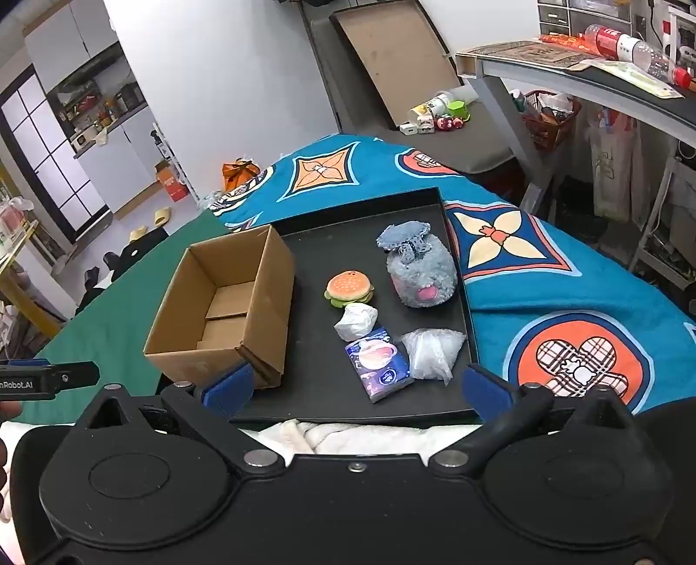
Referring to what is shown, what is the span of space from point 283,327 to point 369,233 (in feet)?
0.630

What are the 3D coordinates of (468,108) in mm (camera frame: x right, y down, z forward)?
(320, -513, 800)

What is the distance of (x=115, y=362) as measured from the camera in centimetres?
45.9

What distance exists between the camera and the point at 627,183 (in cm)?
46.4

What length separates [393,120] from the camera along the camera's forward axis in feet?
2.536

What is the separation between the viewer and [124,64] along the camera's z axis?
1.710 metres

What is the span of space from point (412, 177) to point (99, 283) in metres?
1.928

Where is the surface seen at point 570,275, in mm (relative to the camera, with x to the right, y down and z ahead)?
(258, -13, 334)

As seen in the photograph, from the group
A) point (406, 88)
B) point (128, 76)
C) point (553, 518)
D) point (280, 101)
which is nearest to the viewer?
point (553, 518)

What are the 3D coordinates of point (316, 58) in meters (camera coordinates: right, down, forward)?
(-0.218, -1.186, 1.379)

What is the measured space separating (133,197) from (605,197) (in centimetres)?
290.5

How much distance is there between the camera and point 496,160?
1.898 feet

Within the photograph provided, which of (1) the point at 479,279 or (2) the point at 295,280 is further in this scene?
(2) the point at 295,280

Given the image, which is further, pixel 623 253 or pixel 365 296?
pixel 623 253

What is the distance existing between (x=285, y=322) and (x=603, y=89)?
0.471m

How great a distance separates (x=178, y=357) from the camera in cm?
28.9

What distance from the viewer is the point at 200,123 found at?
1.330m

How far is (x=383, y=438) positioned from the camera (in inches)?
10.02

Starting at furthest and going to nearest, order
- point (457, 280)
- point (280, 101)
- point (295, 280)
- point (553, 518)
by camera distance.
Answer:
1. point (280, 101)
2. point (295, 280)
3. point (457, 280)
4. point (553, 518)

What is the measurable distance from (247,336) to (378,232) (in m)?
0.254

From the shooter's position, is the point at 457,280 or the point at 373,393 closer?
the point at 373,393

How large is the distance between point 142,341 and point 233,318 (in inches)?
8.67

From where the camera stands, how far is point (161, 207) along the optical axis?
1.936m
